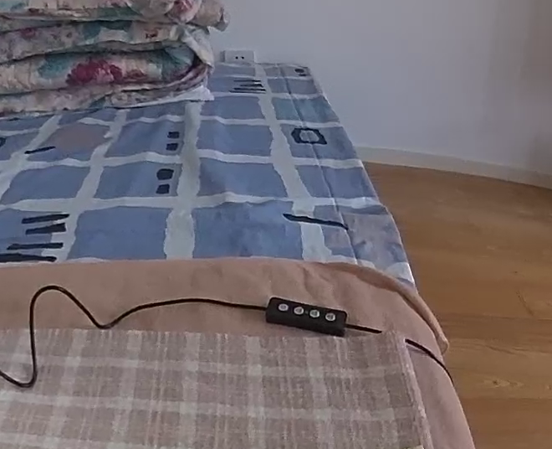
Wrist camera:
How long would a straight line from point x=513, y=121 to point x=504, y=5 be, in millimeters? 391
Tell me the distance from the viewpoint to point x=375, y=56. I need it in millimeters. 1489
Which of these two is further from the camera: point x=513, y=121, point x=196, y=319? point x=513, y=121
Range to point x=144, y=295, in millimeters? 457
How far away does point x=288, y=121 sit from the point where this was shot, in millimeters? 988
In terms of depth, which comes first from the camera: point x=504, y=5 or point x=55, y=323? point x=55, y=323
